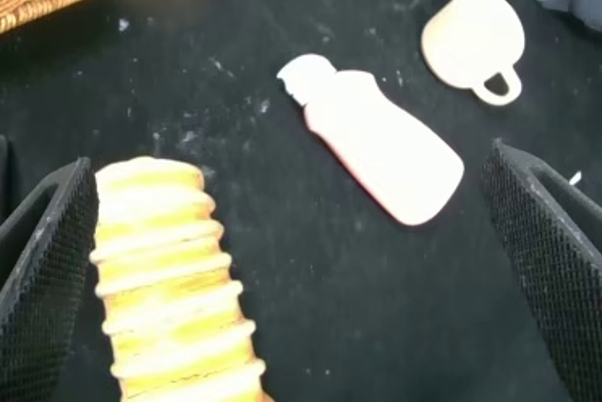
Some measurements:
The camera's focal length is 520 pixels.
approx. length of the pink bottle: 12 centimetres
